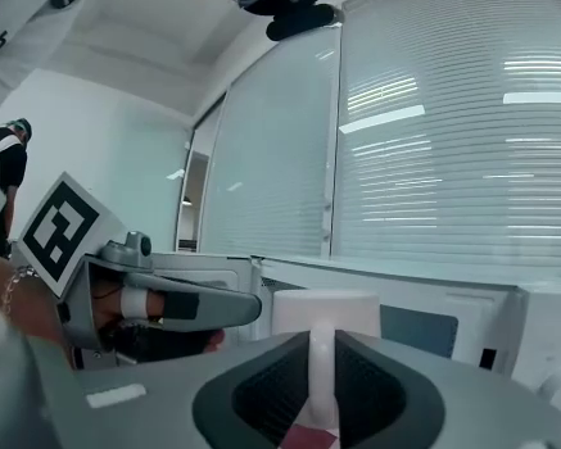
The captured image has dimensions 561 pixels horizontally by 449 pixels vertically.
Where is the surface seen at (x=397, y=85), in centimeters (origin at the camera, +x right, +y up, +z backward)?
(37.2, 50.1, -52.0)

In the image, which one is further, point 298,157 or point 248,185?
point 248,185

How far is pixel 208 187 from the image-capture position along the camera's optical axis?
1570 mm

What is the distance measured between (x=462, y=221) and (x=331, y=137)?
52.1cm

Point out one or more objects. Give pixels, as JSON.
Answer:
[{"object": "microwave", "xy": [444, 323]}, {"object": "white handle", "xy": [321, 364]}]

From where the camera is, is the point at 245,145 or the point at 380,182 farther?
the point at 245,145

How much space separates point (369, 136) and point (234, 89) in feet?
5.20

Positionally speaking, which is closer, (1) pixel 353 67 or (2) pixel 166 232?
(1) pixel 353 67

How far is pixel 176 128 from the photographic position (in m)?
2.46

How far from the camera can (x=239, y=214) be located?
1.11m

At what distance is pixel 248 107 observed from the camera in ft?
4.23

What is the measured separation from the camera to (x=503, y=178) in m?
0.27

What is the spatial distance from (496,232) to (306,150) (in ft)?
2.32

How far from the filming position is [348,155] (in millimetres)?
622

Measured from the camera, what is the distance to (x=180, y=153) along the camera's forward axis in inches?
98.75

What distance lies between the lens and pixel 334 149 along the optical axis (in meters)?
0.66

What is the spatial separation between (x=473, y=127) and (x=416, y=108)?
0.19 metres

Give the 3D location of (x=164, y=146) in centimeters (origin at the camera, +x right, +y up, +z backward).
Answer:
(-153.0, 100.6, -241.0)
